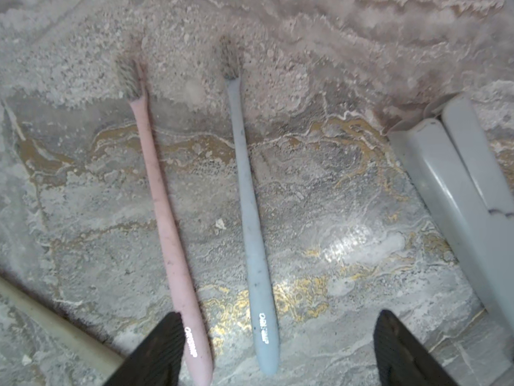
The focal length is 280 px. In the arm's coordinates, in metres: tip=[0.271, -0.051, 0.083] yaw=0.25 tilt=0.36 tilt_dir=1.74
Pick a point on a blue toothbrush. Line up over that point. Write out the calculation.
Blue toothbrush: pixel (252, 215)
Going straight down, the gripper lands at: (279, 242)
Gap right in the picture ≈ -0.016 m
Gap up in the picture ≈ 0.018 m
Picture right, in the arm's axes = (cos(yaw), sin(yaw)) = (cos(0.25), sin(0.25)) = (0.969, 0.247)
Picture up, in the arm's axes = (-sin(yaw), cos(yaw)) = (-0.247, 0.969)
Move = gap right × picture right + gap up × picture up = -0.016 × (0.969, 0.247) + 0.018 × (-0.247, 0.969) = (-0.020, 0.013) m
New position = tip + move = (0.271, -0.051) + (-0.020, 0.013) = (0.251, -0.038) m
Distance to move = √((-0.020)² + 0.013²) = 0.024 m
Lined up before the move (within 0.02 m)? 0.024 ≥ 0.02, so no
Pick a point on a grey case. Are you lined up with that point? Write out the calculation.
Grey case: pixel (480, 215)
Going straight down, the gripper lands at: (279, 242)
Gap right in the picture ≈ 0.107 m
Gap up in the picture ≈ 0.021 m
Picture right, in the arm's axes = (cos(yaw), sin(yaw)) = (cos(0.25), sin(0.25)) = (0.969, 0.247)
Picture up, in the arm's axes = (-sin(yaw), cos(yaw)) = (-0.247, 0.969)
Move = gap right × picture right + gap up × picture up = 0.107 × (0.969, 0.247) + 0.021 × (-0.247, 0.969) = (0.098, 0.047) m
New position = tip + move = (0.271, -0.051) + (0.098, 0.047) = (0.369, -0.004) m
Distance to move = √(0.098² + 0.047²) = 0.109 m
Lined up (within 0.02 m)? 0.109 ≥ 0.02, so no
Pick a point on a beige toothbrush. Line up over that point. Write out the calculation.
Beige toothbrush: pixel (25, 303)
Going straight down, the gripper lands at: (279, 242)
Gap right in the picture ≈ -0.147 m
Gap up in the picture ≈ -0.031 m
Picture right, in the arm's axes = (cos(yaw), sin(yaw)) = (cos(0.25), sin(0.25)) = (0.969, 0.247)
Picture up, in the arm's axes = (-sin(yaw), cos(yaw)) = (-0.247, 0.969)
Move = gap right × picture right + gap up × picture up = -0.147 × (0.969, 0.247) + (-0.031) × (-0.247, 0.969) = (-0.135, -0.066) m
New position = tip + move = (0.271, -0.051) + (-0.135, -0.066) = (0.136, -0.117) m
Distance to move = √((-0.135)² + (-0.066)²) = 0.150 m
Lined up before the move (within 0.02 m)? 0.150 ≥ 0.02, so no
